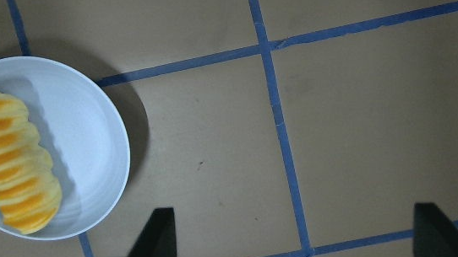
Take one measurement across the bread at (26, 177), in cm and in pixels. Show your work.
True size ≈ 13.0 cm
Endpoints: (26, 107), (26, 233)
Apparent size = 233 − 107 = 126 px
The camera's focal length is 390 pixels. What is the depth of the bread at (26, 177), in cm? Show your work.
Depth = focal length × true size ÷ apparent size = 390 × 13.0 ÷ 126 = 40.2 cm
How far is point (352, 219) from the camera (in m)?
0.44
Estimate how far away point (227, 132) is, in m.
0.42
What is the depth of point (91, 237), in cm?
44.9
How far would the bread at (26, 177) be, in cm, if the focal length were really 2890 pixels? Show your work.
Depth = focal length × true size ÷ apparent size = 2890 × 13.0 ÷ 126 = 298.2 cm
